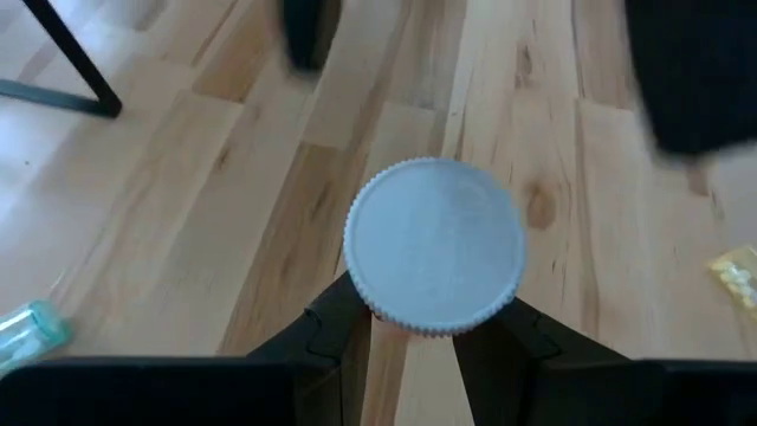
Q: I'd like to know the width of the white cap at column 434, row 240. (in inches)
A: about 1.3 inches
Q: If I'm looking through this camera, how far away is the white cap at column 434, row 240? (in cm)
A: about 7.0 centimeters
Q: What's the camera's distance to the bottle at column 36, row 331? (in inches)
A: about 6.3 inches
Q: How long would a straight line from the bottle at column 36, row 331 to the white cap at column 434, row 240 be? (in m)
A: about 0.186 meters
